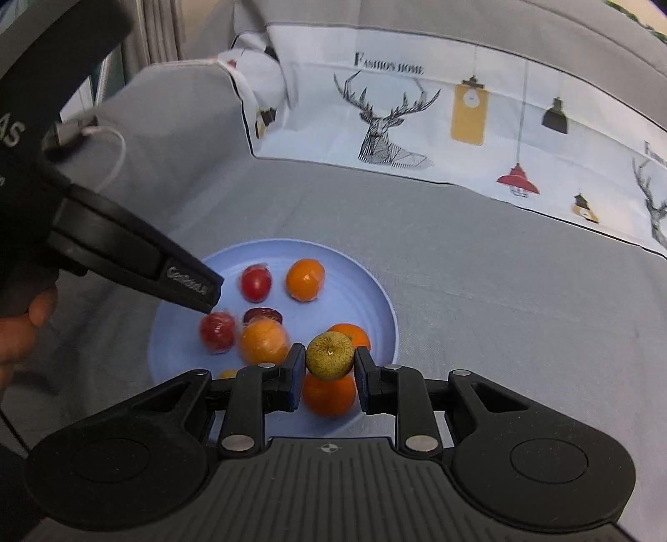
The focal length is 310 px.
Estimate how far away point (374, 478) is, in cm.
4.8
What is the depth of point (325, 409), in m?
0.196
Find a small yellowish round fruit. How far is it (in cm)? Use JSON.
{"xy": [329, 352], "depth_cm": 13.2}
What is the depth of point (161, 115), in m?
0.290
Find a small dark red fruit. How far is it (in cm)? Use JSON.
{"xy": [216, 328], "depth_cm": 23.0}
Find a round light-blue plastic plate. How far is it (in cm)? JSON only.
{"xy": [350, 296], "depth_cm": 27.6}
